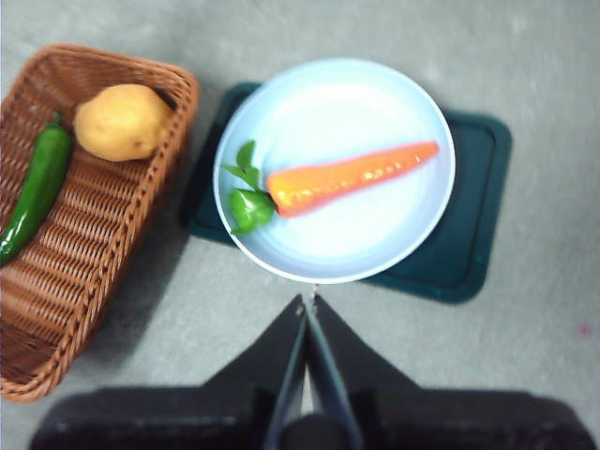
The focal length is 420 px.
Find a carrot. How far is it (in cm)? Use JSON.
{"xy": [298, 189], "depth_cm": 33.0}
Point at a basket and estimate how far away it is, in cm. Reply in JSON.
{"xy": [57, 286], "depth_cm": 38.4}
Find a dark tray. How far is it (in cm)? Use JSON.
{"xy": [444, 271], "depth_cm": 32.9}
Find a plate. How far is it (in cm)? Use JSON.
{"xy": [330, 110], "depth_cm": 38.4}
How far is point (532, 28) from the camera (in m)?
0.383
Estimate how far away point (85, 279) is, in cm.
38.4
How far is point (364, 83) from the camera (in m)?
0.374
